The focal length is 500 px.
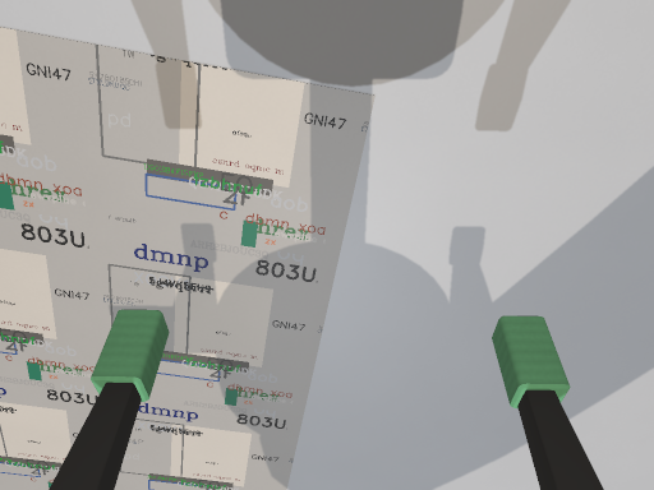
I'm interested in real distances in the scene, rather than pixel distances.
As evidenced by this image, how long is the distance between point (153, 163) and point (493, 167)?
89mm

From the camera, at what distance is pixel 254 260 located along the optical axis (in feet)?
0.482

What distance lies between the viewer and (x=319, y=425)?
7.23 inches

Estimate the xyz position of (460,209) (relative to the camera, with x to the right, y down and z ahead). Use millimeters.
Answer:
(37, -10, 138)

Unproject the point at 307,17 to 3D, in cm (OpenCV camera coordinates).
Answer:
(-0.4, -5.1, 11.3)

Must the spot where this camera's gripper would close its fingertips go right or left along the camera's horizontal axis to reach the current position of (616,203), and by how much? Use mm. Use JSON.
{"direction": "right", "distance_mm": 78}

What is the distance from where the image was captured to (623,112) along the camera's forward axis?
124 millimetres

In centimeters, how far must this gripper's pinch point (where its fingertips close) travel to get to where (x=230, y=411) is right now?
9.7

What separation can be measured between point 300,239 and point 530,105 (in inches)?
2.71

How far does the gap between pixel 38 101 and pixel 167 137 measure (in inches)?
1.24

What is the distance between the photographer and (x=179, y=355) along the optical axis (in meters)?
0.166

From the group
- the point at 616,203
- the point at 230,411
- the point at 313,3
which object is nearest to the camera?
the point at 313,3

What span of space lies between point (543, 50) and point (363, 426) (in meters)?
0.135

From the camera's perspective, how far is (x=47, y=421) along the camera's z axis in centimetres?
18.4

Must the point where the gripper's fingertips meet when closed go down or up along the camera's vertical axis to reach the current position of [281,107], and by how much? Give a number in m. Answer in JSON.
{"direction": "up", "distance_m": 0.050}

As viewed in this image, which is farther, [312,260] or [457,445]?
[457,445]

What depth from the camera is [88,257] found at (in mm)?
147

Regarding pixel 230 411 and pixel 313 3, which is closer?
pixel 313 3

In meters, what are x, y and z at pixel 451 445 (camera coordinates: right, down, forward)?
(0.047, 0.075, 0.189)

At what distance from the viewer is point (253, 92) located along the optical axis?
122 mm

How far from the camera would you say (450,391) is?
174mm

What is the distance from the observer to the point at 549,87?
121mm

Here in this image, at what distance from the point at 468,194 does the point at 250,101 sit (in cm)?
6.2

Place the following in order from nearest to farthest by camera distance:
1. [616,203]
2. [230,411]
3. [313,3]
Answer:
1. [313,3]
2. [616,203]
3. [230,411]

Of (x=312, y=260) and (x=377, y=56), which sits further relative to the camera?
(x=312, y=260)

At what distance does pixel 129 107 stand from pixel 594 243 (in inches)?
5.13

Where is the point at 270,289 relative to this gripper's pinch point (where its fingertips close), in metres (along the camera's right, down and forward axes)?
(-0.018, -0.003, 0.051)
